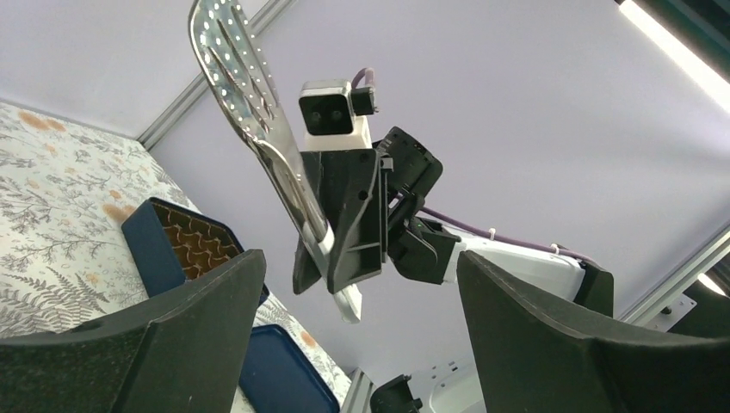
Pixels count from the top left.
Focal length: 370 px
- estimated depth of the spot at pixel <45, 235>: 42.3 centimeters
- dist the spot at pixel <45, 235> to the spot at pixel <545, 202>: 83.4 centimeters
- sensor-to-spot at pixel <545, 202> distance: 78.4 centimeters
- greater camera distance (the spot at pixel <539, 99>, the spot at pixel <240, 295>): The spot at pixel <539, 99>
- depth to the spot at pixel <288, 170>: 17.6 centimeters
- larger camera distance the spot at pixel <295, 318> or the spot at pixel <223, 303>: The spot at pixel <295, 318>
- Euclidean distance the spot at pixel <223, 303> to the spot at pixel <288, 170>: 8.3 centimeters
